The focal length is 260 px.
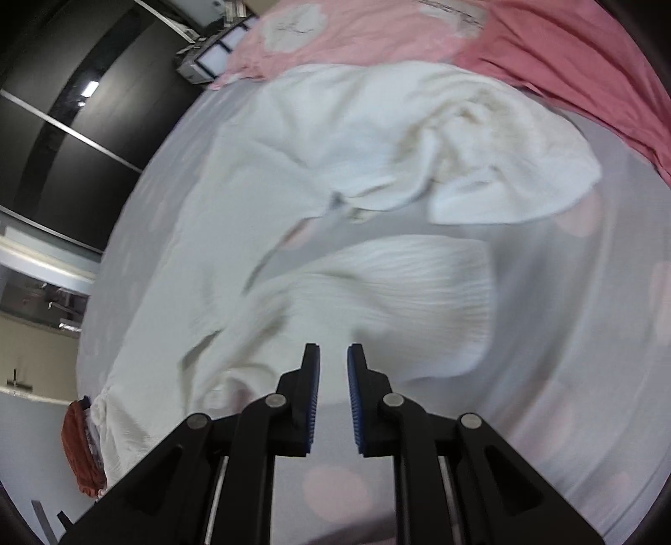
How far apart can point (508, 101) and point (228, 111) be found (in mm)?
559

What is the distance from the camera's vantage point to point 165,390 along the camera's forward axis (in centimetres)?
30.7

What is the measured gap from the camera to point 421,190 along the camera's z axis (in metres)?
0.19

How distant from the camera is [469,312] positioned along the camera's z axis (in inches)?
5.17

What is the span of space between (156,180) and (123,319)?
0.40 m

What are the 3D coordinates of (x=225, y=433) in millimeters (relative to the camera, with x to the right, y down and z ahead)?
(-33, 47, 65)

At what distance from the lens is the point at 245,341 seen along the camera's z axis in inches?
7.81

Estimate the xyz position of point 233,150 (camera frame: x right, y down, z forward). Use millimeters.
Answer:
(-126, -169, 283)

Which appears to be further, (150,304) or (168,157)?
(168,157)

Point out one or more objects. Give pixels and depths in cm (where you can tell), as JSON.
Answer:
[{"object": "crumpled white cloth", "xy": [482, 159], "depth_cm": 14.9}, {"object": "pink blanket", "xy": [419, 29]}, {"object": "garment", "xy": [377, 293], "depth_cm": 16.2}]

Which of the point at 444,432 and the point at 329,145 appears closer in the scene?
the point at 444,432

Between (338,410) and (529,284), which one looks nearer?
(529,284)

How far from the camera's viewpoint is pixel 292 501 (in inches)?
7.20

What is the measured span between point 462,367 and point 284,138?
24.8cm

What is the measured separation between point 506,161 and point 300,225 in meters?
0.20

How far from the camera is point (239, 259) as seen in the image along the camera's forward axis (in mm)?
292

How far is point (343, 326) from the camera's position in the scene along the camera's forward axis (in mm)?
166

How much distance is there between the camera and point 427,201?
0.20m
